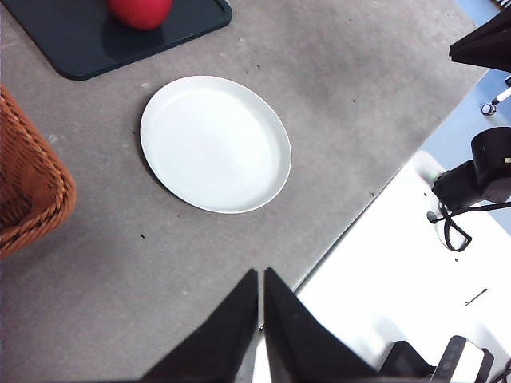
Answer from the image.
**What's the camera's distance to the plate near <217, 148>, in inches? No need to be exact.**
18 in

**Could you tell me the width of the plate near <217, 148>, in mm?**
188 mm

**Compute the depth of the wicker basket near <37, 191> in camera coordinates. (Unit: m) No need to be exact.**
0.32 m

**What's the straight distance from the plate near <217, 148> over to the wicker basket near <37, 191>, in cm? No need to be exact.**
20 cm

